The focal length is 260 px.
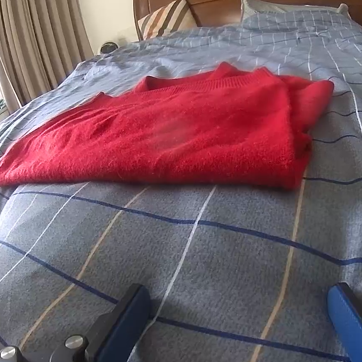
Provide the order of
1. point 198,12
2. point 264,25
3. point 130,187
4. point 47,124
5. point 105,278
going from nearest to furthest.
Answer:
1. point 105,278
2. point 130,187
3. point 47,124
4. point 264,25
5. point 198,12

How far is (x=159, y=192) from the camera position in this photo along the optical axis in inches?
6.03

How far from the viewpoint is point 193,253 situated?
10.9cm

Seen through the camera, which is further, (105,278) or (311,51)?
(311,51)

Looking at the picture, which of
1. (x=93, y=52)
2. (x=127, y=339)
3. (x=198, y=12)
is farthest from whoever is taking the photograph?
(x=93, y=52)

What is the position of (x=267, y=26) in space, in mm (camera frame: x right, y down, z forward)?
(390, -813, 1113)

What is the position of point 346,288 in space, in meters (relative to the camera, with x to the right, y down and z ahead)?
(0.059, 0.038, 0.074)

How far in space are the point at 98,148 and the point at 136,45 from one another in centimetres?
131.0

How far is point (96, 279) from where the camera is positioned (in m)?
0.11

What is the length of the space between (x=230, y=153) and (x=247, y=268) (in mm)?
69

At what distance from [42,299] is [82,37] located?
273.5 centimetres

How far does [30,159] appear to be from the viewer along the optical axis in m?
0.26

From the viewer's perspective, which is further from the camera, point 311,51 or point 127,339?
point 311,51

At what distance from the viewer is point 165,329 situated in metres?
0.09

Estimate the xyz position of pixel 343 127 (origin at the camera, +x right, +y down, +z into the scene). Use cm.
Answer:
(12.8, -4.8, 17.8)

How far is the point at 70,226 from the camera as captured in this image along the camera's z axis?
0.15 metres

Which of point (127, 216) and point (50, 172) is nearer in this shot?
point (127, 216)

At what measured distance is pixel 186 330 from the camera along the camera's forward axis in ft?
0.28

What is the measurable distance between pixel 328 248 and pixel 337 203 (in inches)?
1.14

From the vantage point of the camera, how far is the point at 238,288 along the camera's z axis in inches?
3.56

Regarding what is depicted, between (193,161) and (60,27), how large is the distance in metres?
2.57

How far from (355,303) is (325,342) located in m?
0.02

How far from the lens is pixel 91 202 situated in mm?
162
